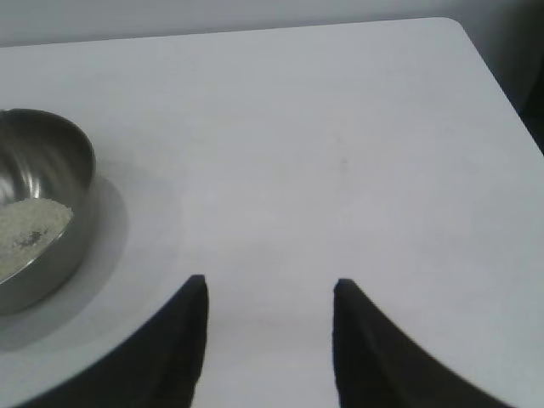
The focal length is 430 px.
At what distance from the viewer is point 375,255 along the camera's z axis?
1.154ft

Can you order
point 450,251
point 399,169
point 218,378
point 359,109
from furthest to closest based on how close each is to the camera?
1. point 359,109
2. point 399,169
3. point 450,251
4. point 218,378

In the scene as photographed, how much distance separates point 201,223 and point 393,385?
1.057 feet

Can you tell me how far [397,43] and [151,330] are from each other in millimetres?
538

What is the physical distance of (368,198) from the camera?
39.0cm

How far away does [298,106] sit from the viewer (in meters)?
0.480

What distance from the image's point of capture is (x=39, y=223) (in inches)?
15.00

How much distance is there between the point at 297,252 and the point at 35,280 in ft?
0.631

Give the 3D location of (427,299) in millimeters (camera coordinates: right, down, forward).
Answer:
(113, 78, 325)

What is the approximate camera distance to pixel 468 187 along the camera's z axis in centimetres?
39.1

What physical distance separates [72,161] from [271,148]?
18.3 centimetres

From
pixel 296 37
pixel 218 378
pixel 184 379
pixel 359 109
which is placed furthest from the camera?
pixel 296 37

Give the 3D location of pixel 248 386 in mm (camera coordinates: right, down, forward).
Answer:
(-18, 128, 293)

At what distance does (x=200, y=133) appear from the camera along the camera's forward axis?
1.518 ft

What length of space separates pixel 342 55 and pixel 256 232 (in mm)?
280

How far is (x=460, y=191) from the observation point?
389mm

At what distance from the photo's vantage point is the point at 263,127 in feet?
1.515

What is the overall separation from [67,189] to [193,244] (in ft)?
0.410

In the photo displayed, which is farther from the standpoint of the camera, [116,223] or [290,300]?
[116,223]

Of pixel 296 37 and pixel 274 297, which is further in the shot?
pixel 296 37

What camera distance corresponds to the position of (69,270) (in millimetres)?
333

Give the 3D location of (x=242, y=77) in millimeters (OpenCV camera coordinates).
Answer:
(-39, -140, 523)

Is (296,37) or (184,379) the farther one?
(296,37)
